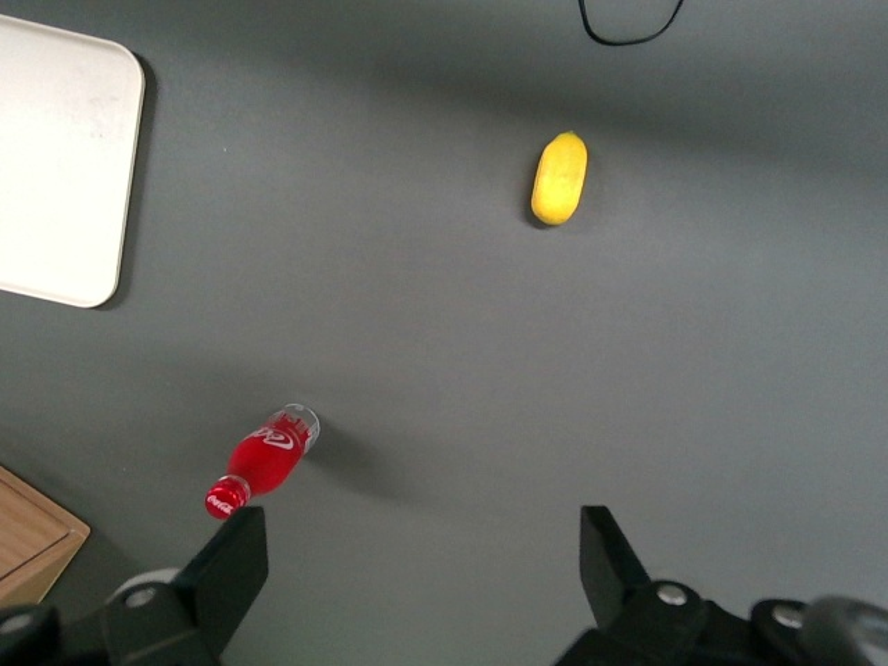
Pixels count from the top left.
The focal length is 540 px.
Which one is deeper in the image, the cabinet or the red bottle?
The cabinet.

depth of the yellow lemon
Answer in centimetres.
~51.0 cm.

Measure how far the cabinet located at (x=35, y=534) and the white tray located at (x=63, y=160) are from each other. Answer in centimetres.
~38.9 cm.

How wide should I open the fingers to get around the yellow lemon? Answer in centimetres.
~4.8 cm.

